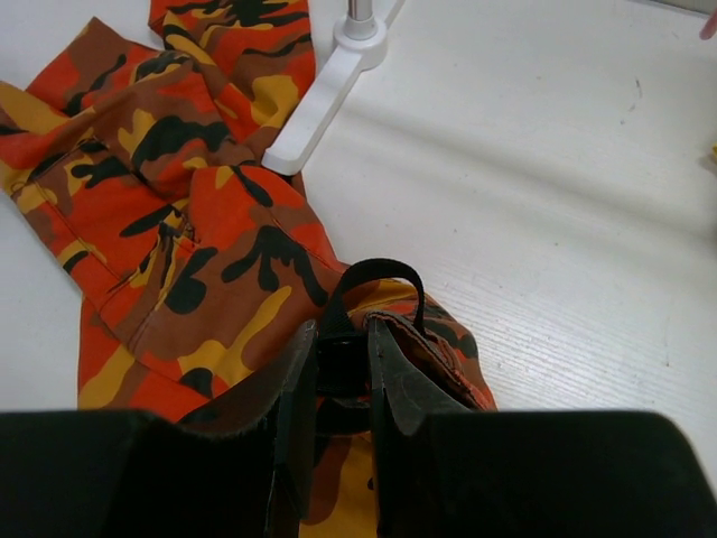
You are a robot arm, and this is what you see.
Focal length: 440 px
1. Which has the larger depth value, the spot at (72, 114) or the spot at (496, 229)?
The spot at (72, 114)
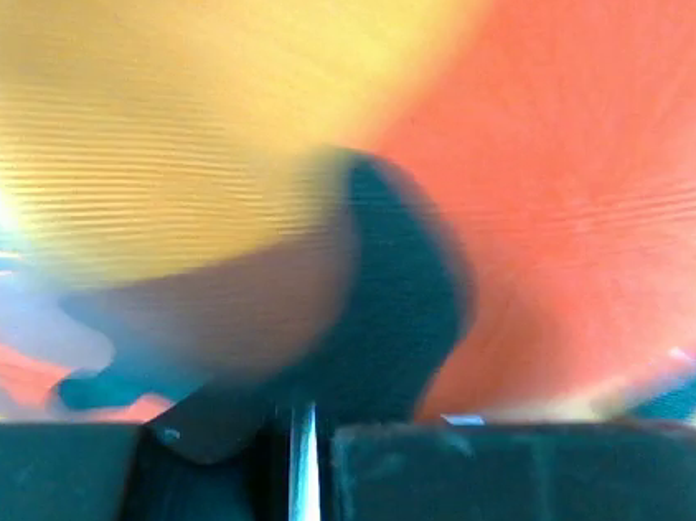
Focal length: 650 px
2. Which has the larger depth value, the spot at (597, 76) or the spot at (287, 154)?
The spot at (287, 154)
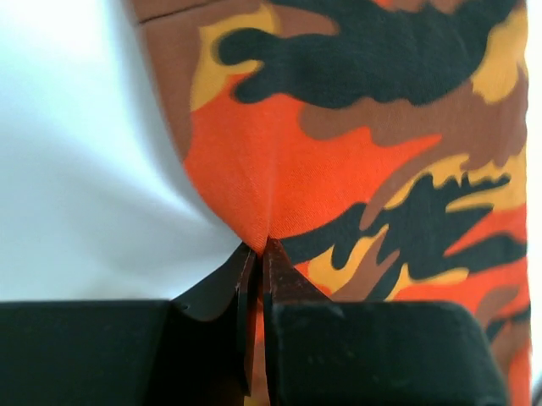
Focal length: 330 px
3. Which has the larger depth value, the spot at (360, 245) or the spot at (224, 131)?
The spot at (360, 245)
